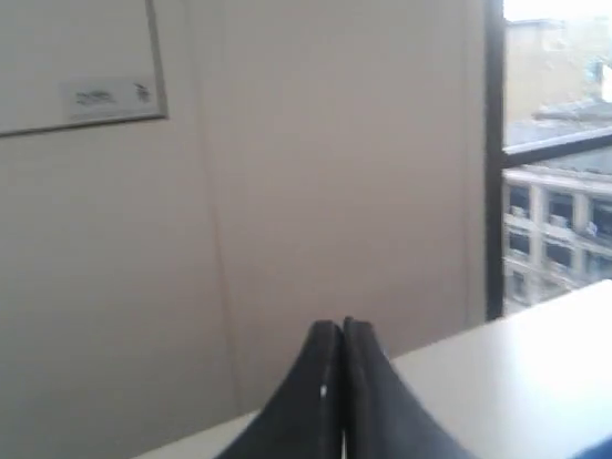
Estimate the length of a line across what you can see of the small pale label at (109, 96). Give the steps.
Physical span ≈ 5.4 cm
Endpoints: (108, 78), (111, 119)
Span in the image = √((111 - 108)² + (119 - 78)²) = 41 px
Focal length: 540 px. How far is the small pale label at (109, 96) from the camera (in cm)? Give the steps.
Depth = focal length · physical span / span in the image = 540 · 5.4 / 41 = 71.1 cm
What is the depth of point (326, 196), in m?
0.943
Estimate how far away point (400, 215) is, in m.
1.034
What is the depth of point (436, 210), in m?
1.080
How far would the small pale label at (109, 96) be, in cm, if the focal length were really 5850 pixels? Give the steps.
Depth = focal length · physical span / span in the image = 5850 · 5.4 / 41 = 770.5 cm
